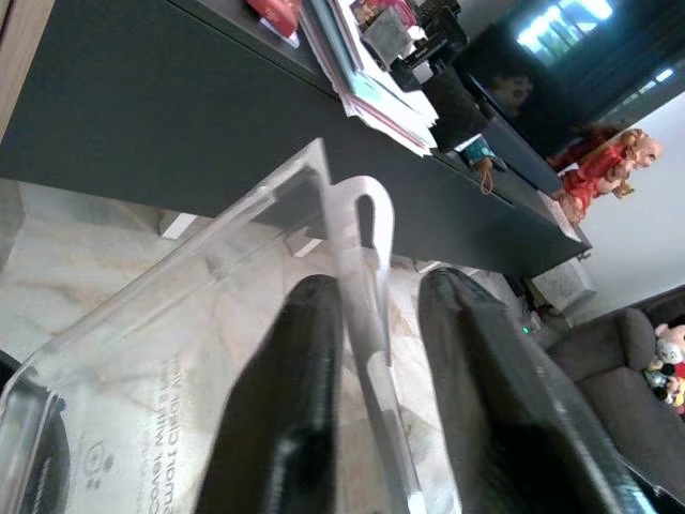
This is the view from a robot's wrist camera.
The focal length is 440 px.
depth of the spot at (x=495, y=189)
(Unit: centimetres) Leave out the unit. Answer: 107
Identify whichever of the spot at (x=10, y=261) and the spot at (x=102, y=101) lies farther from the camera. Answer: spot at (x=10, y=261)
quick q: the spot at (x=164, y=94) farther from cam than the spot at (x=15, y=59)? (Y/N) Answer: Y
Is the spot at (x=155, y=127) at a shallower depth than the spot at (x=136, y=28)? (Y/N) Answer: N
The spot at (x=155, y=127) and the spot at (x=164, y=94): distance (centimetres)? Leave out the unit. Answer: 6
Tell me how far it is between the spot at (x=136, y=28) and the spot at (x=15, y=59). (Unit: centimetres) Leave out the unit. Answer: 18
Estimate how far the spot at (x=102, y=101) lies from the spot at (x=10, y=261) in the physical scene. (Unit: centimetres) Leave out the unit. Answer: 41
